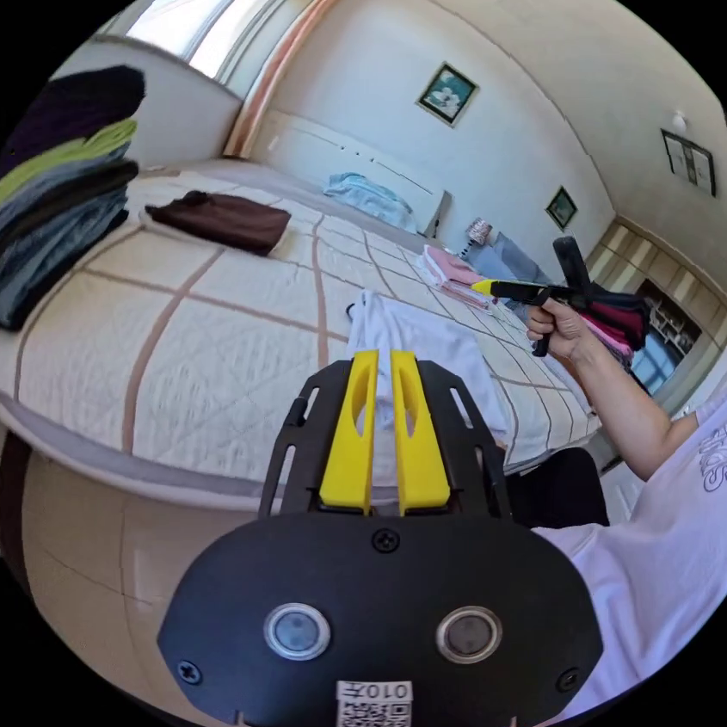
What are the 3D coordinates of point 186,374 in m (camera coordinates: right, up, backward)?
(-0.183, -0.013, -0.212)

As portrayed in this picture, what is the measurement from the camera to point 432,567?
4.1 centimetres

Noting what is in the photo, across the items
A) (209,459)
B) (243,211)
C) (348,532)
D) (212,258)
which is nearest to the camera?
(348,532)

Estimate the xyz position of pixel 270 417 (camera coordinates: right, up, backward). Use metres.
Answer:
(-0.096, -0.056, -0.236)

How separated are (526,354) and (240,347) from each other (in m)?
0.928

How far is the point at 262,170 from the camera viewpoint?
135.4cm

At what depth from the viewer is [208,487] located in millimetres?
180

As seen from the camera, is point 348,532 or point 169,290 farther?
point 169,290

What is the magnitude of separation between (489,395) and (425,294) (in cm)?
39.2

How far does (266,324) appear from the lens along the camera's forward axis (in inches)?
12.07

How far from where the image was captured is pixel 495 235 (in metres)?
2.481

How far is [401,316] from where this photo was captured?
1.519ft

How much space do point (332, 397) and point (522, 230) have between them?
3.640 meters

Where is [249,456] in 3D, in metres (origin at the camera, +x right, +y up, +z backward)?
(-0.108, -0.088, -0.207)

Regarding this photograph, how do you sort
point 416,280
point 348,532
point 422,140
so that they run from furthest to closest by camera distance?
point 422,140, point 416,280, point 348,532

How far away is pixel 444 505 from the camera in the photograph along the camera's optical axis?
0.201 ft

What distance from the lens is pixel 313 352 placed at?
1.023ft

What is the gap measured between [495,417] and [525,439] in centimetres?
15.3

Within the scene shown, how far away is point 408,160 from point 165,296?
2591mm

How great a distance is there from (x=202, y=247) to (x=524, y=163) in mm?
3367

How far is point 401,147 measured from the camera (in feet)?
5.754

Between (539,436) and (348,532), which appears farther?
(539,436)

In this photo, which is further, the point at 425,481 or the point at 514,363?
the point at 514,363
